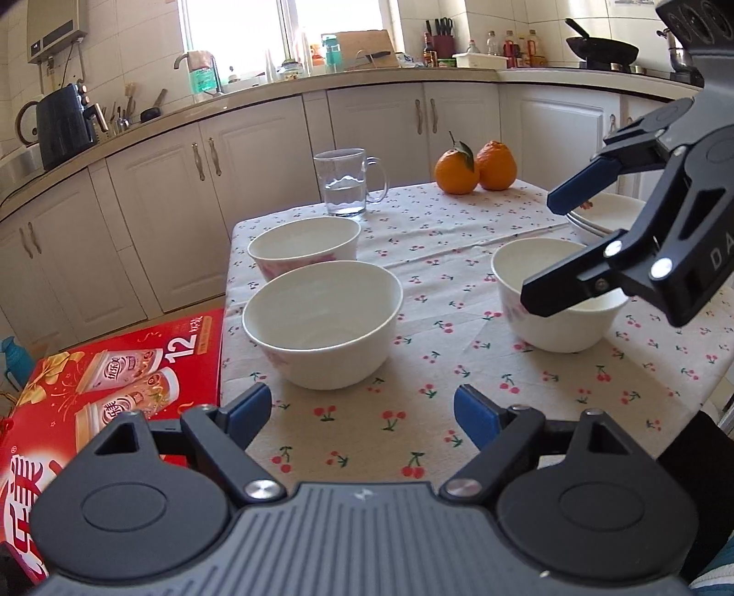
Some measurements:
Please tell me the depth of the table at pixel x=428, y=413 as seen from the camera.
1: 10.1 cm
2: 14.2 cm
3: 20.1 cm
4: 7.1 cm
3: 20.1 cm
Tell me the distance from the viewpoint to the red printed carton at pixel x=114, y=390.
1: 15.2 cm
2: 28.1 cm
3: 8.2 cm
2: 28.1 cm
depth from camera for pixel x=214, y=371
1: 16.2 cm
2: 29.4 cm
2: 29.4 cm
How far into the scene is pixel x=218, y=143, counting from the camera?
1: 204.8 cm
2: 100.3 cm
2: 100.3 cm
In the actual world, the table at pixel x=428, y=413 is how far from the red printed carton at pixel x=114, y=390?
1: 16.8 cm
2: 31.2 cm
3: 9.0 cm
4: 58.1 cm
2: 31.2 cm
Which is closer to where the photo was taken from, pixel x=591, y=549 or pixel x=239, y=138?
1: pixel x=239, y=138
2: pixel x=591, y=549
2: pixel x=591, y=549
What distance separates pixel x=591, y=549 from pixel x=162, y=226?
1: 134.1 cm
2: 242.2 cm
1: 134.1 cm
